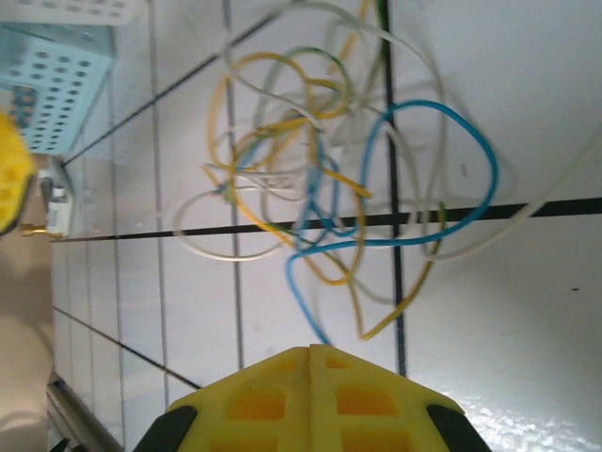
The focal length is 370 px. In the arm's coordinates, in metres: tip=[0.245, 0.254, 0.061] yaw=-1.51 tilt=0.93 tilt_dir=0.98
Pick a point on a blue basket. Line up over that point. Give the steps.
Blue basket: at (55, 66)
Going straight down, the gripper lands at: (414, 333)
Gap right in the image ≈ -0.301 m
Gap up in the image ≈ 0.190 m
Image right, in the arm's axes = (cos(yaw), sin(yaw)) = (cos(-1.51), sin(-1.51)) = (0.061, -0.998)
Image up, in the arm's axes = (-sin(yaw), cos(yaw)) = (0.998, 0.061)
Move = gap right * image right + gap up * image up = -0.301 * (0.061, -0.998) + 0.190 * (0.998, 0.061) = (0.171, 0.312) m
Target = tip + move = (0.245, 0.254) + (0.171, 0.312) = (0.416, 0.566) m
Distance to move = sqrt(0.171^2 + 0.312^2) = 0.356 m
Lined up already (within 0.02 m)? 0.356 >= 0.02, so no
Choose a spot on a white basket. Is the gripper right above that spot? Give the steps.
White basket: at (90, 16)
Going straight down, the gripper lands at: (414, 333)
Gap right in the image ≈ -0.218 m
Gap up in the image ≈ 0.197 m
Image right, in the arm's axes = (cos(yaw), sin(yaw)) = (cos(-1.51), sin(-1.51)) = (0.061, -0.998)
Image up, in the arm's axes = (-sin(yaw), cos(yaw)) = (0.998, 0.061)
Move = gap right * image right + gap up * image up = -0.218 * (0.061, -0.998) + 0.197 * (0.998, 0.061) = (0.183, 0.230) m
Target = tip + move = (0.245, 0.254) + (0.183, 0.230) = (0.428, 0.484) m
Distance to move = sqrt(0.183^2 + 0.230^2) = 0.294 m
Lined up (within 0.02 m)? 0.294 >= 0.02, so no
